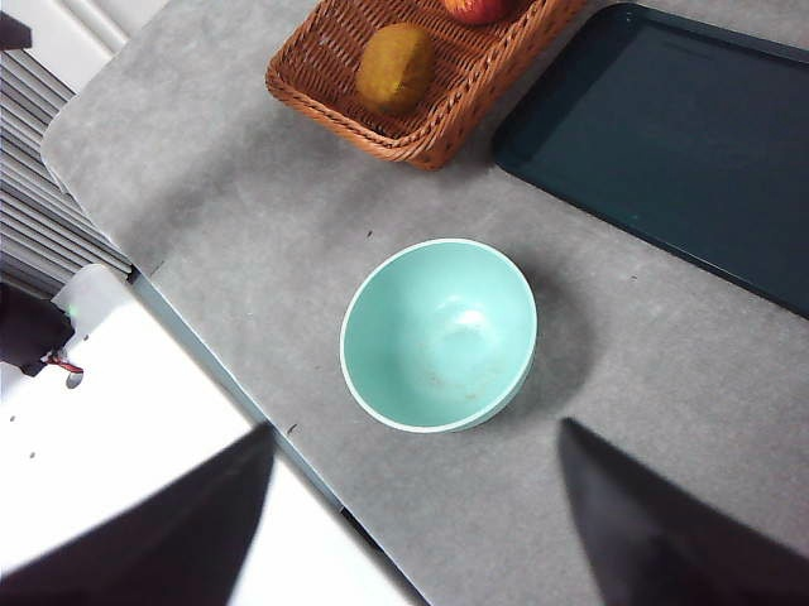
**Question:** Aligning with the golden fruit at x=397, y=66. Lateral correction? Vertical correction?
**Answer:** left by 0.013m, then up by 0.082m

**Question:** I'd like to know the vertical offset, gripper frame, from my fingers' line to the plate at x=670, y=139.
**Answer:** up by 0.035m

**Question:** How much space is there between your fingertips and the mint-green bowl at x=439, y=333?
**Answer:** 0.258m

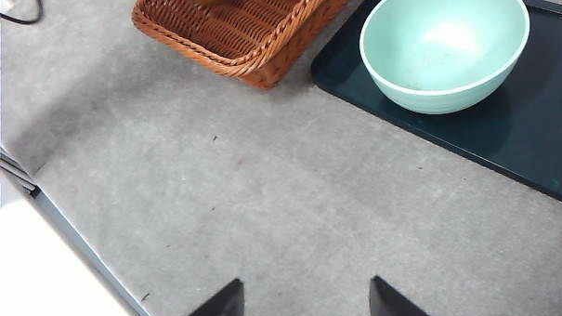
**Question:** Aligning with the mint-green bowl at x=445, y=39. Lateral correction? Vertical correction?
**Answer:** right by 0.122m, then up by 0.063m

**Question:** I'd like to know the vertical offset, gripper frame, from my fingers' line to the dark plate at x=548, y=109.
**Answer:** up by 0.014m

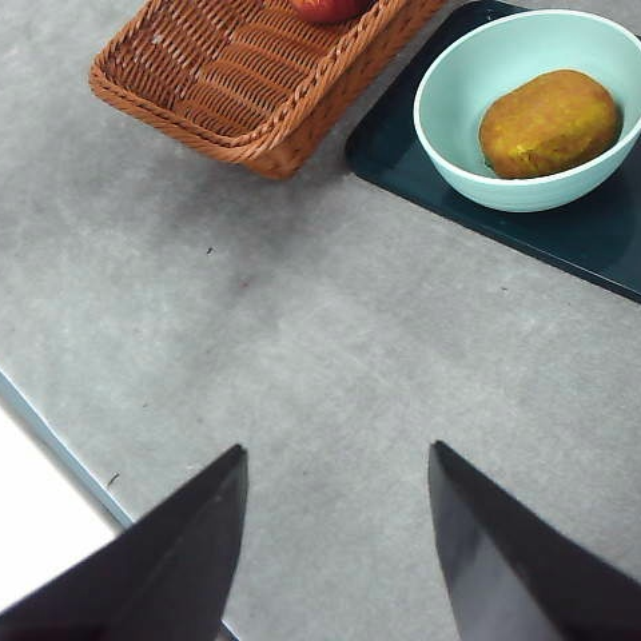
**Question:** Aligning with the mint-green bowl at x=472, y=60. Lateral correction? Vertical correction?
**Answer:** right by 0.079m, then up by 0.085m

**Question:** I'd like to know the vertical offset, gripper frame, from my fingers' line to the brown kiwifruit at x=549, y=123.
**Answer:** up by 0.053m

